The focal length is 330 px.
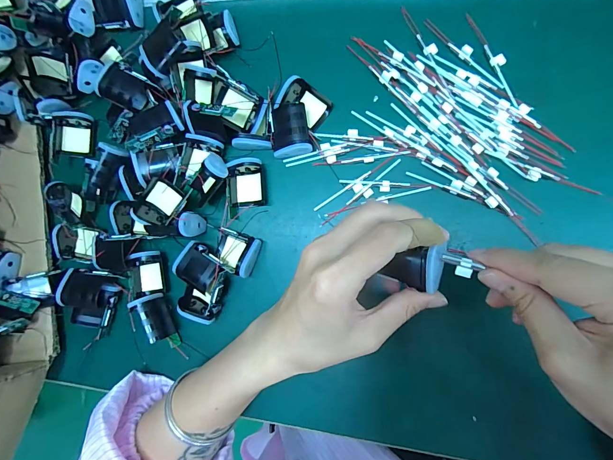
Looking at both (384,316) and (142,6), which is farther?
(142,6)

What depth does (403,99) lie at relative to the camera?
0.942 feet

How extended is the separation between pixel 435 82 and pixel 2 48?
1.406 feet

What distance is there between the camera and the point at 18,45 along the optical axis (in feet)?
1.18

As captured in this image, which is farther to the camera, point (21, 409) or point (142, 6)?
point (142, 6)

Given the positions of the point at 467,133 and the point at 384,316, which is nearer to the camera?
the point at 384,316

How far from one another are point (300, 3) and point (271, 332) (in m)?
0.30

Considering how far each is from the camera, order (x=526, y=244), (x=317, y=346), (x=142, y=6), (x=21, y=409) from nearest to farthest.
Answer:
(x=317, y=346) < (x=526, y=244) < (x=21, y=409) < (x=142, y=6)

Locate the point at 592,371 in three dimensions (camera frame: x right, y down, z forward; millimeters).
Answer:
(123, 61, 138)

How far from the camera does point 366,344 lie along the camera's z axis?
0.19 meters

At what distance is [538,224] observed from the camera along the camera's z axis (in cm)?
26.0

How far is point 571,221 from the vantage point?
0.832 ft

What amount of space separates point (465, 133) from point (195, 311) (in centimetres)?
28.4

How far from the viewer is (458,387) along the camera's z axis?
267 mm

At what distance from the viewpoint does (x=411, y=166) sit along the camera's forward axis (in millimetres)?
282

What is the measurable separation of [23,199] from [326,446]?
1.367 ft

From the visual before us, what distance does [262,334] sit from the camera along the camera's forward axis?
217 millimetres

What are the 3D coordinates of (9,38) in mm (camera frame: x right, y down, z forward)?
(-306, -198, 353)

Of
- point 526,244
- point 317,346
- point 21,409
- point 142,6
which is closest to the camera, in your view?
point 317,346

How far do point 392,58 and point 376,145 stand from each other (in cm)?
7.9

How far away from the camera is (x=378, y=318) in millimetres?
193

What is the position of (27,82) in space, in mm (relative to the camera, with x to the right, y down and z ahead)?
(-273, -144, 334)

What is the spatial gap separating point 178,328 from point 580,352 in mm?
305
